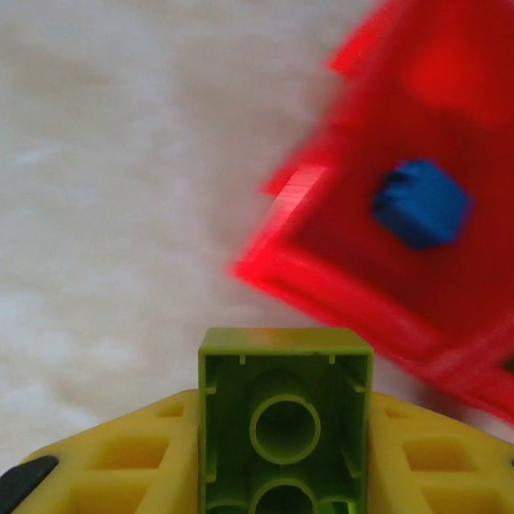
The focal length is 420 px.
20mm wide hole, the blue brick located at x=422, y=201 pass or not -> No
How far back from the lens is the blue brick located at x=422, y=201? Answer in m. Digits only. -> 0.222
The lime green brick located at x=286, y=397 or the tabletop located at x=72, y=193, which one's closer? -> lime green brick
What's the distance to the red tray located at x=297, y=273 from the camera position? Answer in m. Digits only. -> 0.180
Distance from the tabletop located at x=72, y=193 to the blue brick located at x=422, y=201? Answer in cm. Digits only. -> 17.2
